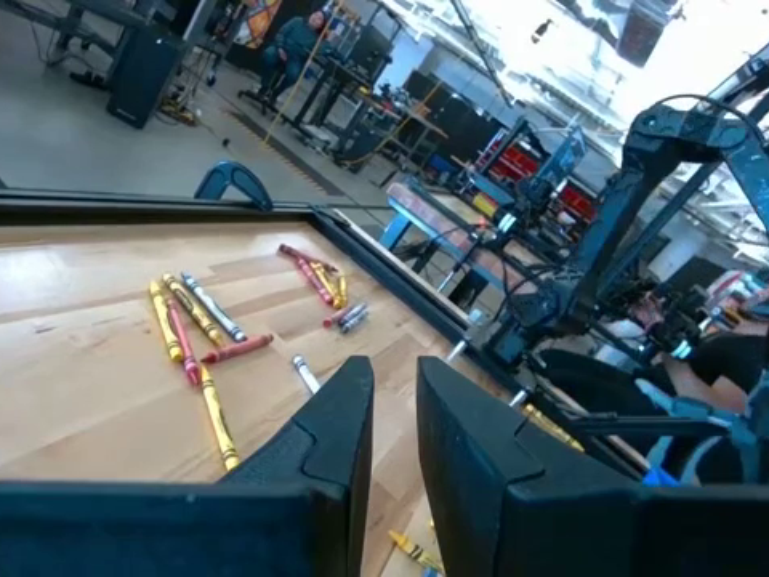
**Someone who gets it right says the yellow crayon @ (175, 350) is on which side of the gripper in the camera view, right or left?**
left

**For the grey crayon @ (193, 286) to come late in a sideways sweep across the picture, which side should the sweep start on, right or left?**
right

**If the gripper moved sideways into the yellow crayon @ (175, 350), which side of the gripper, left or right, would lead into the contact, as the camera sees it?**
left

